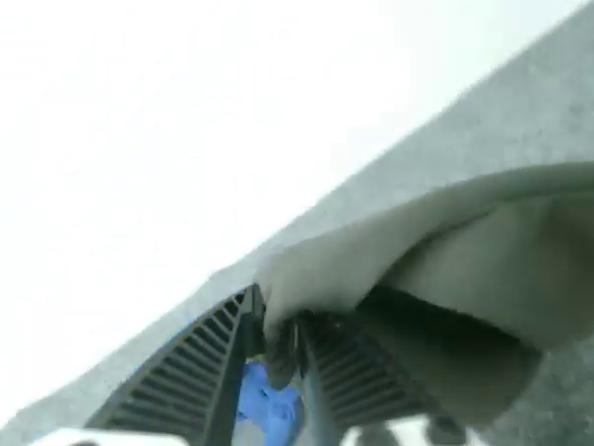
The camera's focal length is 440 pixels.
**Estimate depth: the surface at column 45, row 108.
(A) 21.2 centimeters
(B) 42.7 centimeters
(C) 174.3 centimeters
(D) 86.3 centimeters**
(B) 42.7 centimeters

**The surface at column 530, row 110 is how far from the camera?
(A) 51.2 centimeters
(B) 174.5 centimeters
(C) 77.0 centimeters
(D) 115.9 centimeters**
(A) 51.2 centimeters

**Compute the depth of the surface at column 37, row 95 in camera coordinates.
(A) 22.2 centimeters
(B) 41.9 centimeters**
(B) 41.9 centimeters

